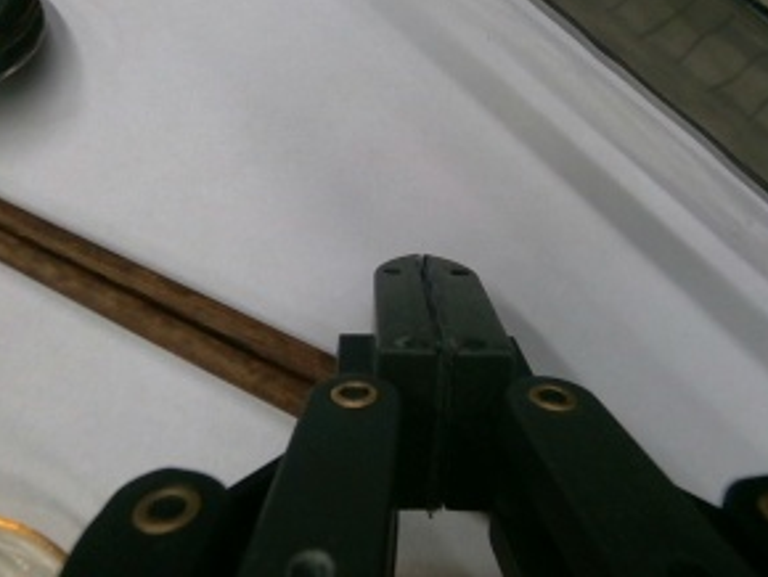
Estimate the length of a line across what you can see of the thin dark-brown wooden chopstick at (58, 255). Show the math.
Physical size ≈ 1.1 cm
Edge pixels: (46, 282), (69, 234)
Size in pixels = sqrt((69 - 46)^2 + (282 - 234)^2) = 53 px
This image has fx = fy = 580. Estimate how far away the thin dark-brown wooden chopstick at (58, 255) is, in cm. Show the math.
Depth = focal length * physical size / size in pixels = 580 * 1.1 / 53 = 12.0 cm
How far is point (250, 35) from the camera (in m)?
0.139
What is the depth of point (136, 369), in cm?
11.1
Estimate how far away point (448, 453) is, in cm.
7.5
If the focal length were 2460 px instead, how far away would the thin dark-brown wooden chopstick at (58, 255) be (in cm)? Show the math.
Depth = focal length * physical size / size in pixels = 2460 * 1.1 / 53 = 51.1 cm
